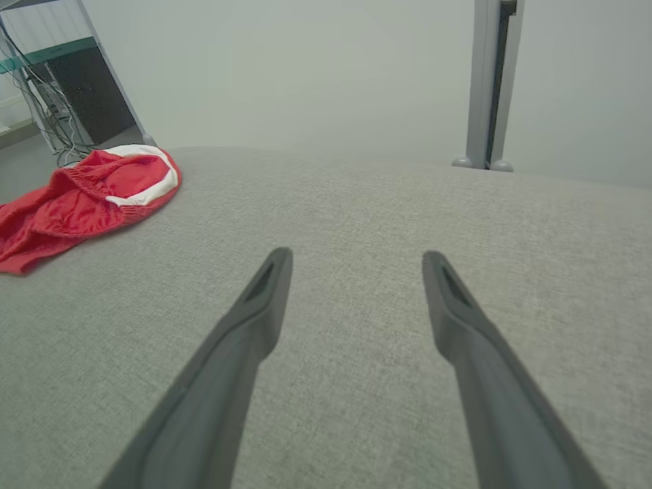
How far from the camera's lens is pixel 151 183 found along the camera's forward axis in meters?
0.382

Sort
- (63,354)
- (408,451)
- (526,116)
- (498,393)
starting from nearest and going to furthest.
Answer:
(498,393) < (408,451) < (63,354) < (526,116)

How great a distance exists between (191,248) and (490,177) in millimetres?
286

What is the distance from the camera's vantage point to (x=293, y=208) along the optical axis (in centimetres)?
31.2

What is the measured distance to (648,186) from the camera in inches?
17.93

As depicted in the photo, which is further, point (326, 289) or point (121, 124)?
point (121, 124)

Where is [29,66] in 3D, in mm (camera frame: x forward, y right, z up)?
(1471, -1267, 763)

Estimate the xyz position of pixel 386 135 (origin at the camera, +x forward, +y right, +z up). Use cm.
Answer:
(66.1, 12.1, 22.1)

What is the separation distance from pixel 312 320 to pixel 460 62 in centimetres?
51.4

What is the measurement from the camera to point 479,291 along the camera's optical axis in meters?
0.192

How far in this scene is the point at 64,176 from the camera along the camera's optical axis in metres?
0.356

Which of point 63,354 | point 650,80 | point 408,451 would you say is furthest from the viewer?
point 650,80

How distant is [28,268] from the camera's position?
316 mm

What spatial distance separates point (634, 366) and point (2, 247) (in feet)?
1.682

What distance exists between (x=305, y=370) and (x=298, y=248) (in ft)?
0.344

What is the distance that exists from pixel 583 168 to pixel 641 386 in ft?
1.637

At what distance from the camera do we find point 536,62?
455 millimetres

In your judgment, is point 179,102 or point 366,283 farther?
point 179,102

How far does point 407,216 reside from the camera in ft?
0.880

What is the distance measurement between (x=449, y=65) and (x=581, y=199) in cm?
37.1

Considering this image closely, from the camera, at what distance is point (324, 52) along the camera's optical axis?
2.040 ft

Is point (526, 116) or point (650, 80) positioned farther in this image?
point (526, 116)

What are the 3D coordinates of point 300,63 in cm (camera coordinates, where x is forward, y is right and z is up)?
(66.4, -5.1, 36.2)
